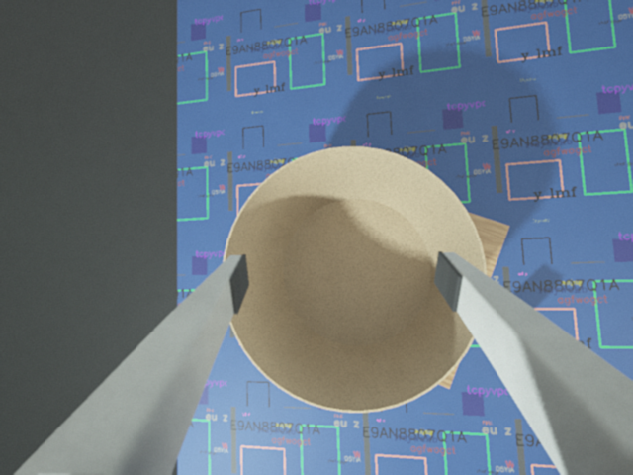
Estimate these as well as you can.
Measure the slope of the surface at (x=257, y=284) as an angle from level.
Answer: 82 degrees.
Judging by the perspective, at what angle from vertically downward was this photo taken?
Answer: 11 degrees.
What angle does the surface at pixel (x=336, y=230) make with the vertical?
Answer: 90 degrees.
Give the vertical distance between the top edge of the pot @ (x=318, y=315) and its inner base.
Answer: 5.9 in.
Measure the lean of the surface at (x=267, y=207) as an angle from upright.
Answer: 3 degrees.
